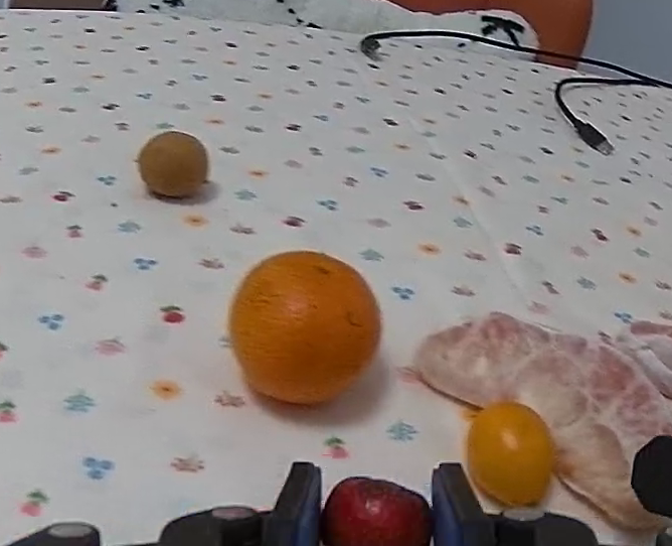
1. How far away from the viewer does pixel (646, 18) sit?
Looking through the camera, pixel (646, 18) is about 150.9 cm away.
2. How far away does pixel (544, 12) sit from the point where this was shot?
The z-distance from the camera to pixel (544, 12) is 78.3 cm.
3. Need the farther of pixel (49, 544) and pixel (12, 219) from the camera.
Between pixel (12, 219) and pixel (49, 544), the one that lies farther from the camera is pixel (12, 219).
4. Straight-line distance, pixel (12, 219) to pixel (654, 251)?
The 3D distance between pixel (12, 219) and pixel (654, 251) comes to 27.6 cm.
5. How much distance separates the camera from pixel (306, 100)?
From the lens, pixel (306, 100) is about 38.9 cm away.
